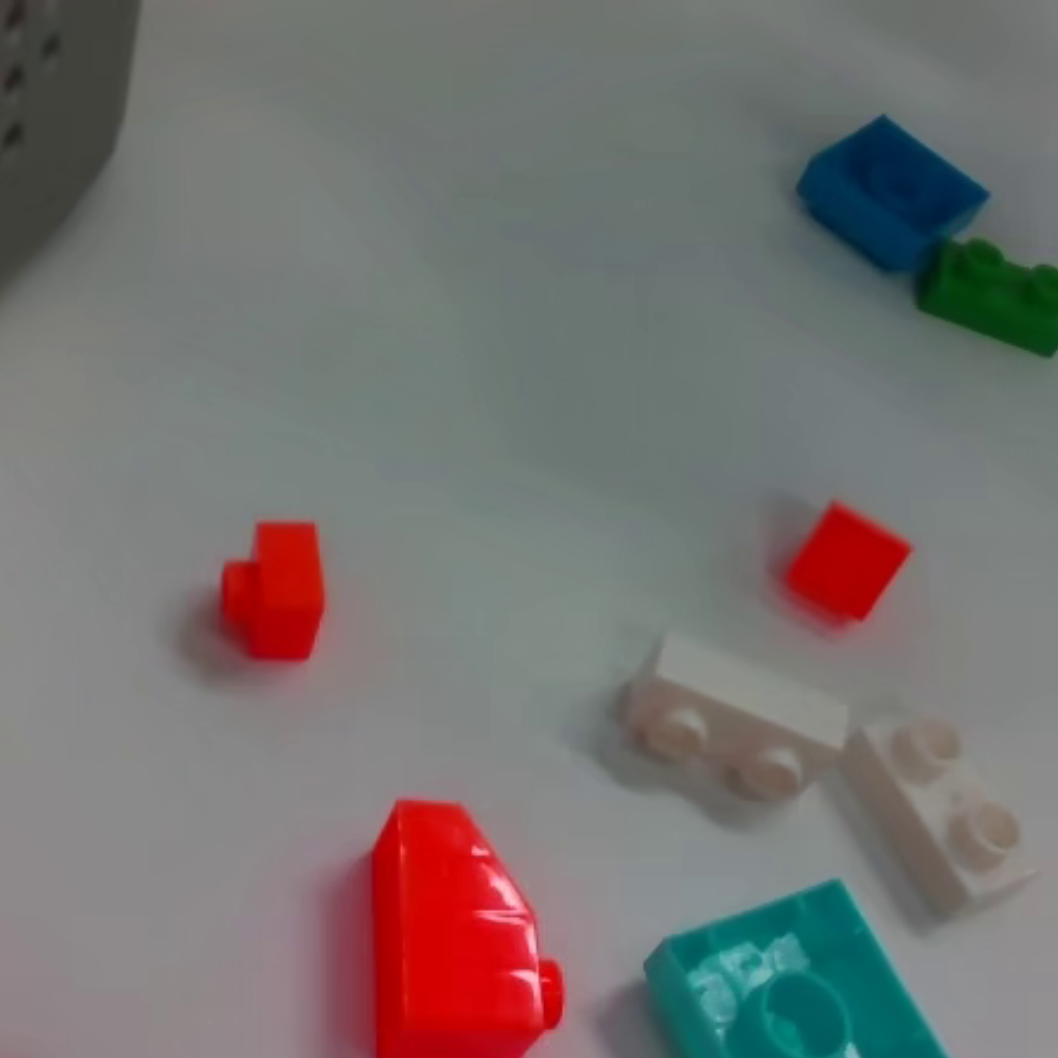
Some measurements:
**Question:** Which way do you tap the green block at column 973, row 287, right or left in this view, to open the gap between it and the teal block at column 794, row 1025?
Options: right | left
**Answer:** right

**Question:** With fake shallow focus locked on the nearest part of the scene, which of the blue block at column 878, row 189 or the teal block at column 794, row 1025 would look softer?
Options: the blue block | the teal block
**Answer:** the blue block

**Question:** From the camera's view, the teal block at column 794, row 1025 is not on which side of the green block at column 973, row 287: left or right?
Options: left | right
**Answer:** right

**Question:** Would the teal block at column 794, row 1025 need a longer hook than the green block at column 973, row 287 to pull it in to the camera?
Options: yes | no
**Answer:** no

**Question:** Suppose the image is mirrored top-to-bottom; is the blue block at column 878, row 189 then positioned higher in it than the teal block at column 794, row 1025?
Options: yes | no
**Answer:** no

